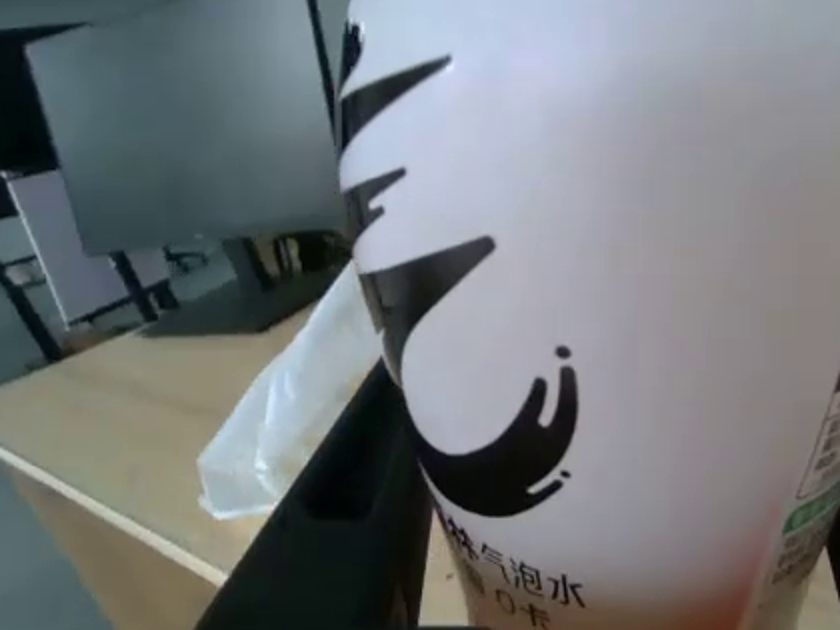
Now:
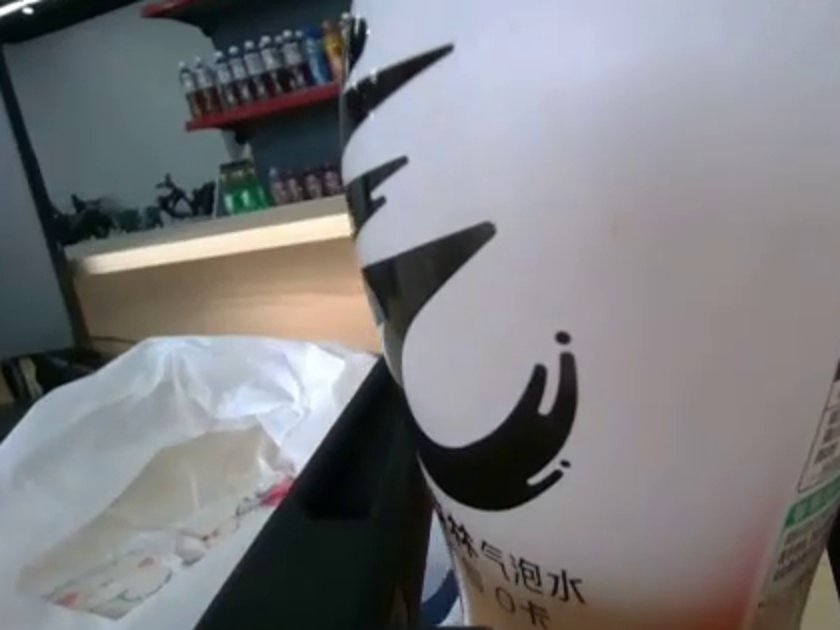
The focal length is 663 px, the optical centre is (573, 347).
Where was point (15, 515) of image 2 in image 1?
[328, 346]
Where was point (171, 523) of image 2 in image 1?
hidden
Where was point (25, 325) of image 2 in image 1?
[306, 204]
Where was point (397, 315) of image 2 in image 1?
on the gripper
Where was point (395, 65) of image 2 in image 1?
on the gripper
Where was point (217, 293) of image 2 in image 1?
hidden
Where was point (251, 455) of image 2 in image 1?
hidden
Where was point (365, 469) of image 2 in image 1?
on the gripper
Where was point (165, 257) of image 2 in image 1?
hidden
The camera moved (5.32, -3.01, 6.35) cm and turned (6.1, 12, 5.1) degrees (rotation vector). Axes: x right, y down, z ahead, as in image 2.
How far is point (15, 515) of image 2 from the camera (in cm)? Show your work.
Match in image 1: (328, 346)
Lens distortion: small
Corrected for the turn = (328, 346) rotated by (-6.1, -12, -5.1) degrees = (156, 452)
Shift in x = 156 − 15 = 141 px
Pixels from centre = 156 − 573 = -417 px
Depth = (focal length × move right − pixels from centre × move ahead) ÷ shift = (663 × 5.32 − (-417) × 6.35) ÷ 141 = (3527.16 − (-2647.95)) ÷ 141 = 6175.11 ÷ 141 = 43.8 cm
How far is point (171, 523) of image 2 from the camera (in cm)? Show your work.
Match in image 1: hidden, so can't triangulate
Depth by eye ≈ 48.0 cm
